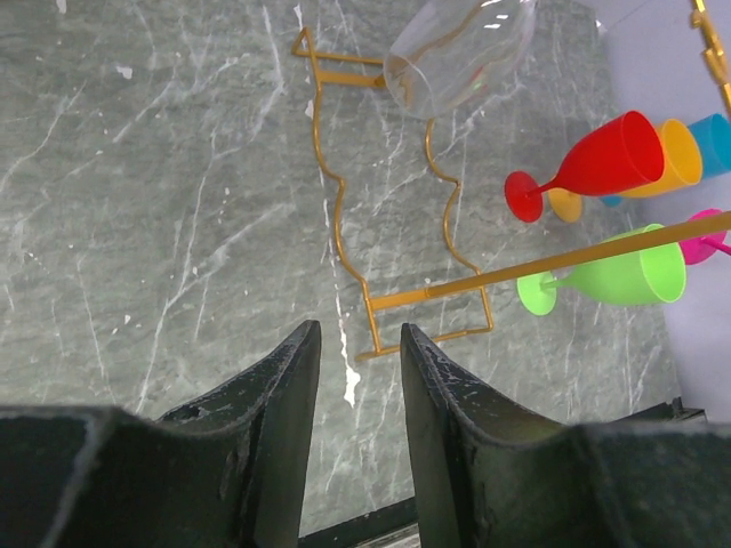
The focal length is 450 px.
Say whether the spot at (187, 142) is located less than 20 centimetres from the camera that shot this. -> No
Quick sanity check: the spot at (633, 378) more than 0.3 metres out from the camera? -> Yes
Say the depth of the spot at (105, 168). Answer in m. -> 0.375 metres
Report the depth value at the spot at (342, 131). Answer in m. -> 0.497 metres
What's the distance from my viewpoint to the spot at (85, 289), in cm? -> 35.1 centimetres
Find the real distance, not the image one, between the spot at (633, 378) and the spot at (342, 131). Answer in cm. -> 56.3 centimetres
